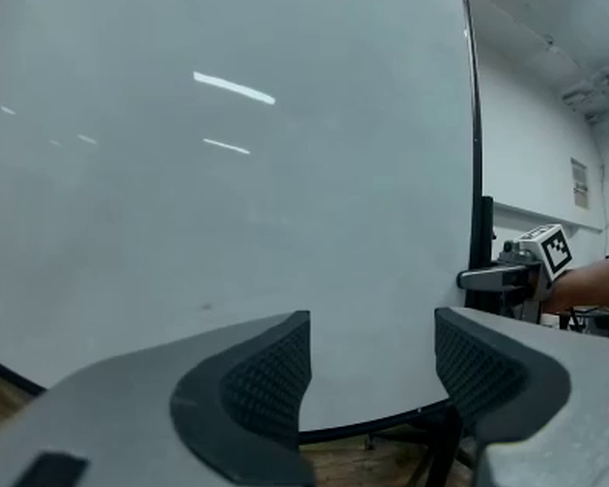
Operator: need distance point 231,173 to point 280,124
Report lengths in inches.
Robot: 2.9 in
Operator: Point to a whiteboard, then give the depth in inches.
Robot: 187,113, 8.7 in
